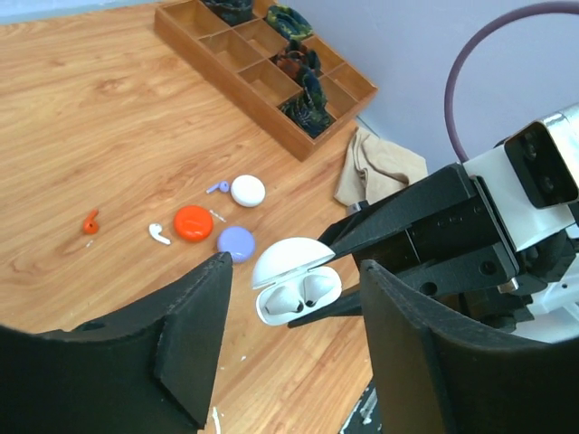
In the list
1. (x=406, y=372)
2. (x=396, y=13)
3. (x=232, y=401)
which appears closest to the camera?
(x=406, y=372)

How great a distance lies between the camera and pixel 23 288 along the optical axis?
352 mm

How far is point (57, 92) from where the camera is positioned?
0.477m

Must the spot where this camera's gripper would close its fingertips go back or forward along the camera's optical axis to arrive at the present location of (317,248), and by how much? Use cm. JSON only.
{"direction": "forward", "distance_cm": 3.1}

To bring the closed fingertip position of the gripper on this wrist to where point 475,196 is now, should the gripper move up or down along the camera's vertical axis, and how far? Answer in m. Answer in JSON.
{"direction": "up", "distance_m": 0.032}

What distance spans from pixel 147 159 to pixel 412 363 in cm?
47.5

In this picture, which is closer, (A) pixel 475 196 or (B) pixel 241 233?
(A) pixel 475 196

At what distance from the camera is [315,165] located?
1.981 feet

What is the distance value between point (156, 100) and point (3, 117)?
0.625 feet

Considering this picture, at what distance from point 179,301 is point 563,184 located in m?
0.175

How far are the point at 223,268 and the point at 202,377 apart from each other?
0.131ft

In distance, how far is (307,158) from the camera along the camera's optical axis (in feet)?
1.984

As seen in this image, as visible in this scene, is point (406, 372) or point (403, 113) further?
point (403, 113)

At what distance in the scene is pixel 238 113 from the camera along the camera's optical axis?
59.4 centimetres

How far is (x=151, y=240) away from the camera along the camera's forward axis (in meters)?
0.429

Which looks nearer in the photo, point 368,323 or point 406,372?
point 406,372

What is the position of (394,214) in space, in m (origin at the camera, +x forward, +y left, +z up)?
(0.203, -0.057, 0.003)

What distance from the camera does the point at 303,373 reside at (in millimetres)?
422

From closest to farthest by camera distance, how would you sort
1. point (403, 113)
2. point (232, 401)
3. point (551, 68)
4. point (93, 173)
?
point (232, 401) < point (93, 173) < point (551, 68) < point (403, 113)

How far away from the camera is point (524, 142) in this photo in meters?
0.179

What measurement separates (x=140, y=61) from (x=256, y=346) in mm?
477

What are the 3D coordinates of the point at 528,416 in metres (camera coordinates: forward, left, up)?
(0.046, -0.031, -0.026)

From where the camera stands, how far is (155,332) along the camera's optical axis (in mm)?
74

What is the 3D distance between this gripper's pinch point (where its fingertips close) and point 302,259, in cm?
2.7

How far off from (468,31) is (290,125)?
13.92 inches

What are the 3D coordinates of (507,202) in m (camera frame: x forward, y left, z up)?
(0.197, -0.120, 0.010)

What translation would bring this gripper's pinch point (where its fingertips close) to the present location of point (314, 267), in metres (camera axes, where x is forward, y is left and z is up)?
(0.043, -0.011, -0.007)
